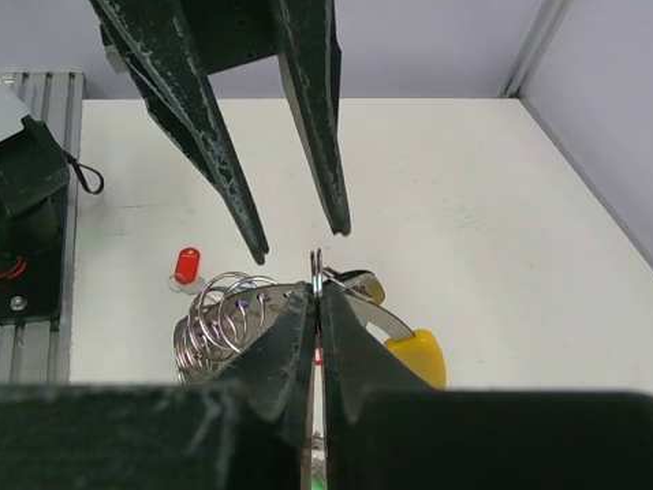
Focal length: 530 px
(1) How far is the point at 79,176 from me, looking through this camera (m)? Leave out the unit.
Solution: 0.602
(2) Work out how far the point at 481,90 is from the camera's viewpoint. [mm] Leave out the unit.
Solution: 964
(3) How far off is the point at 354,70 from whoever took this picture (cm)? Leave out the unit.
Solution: 85.9
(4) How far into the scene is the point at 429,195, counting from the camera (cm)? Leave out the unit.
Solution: 71.3
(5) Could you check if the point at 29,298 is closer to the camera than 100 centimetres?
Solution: Yep
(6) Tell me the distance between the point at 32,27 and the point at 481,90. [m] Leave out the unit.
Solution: 0.727
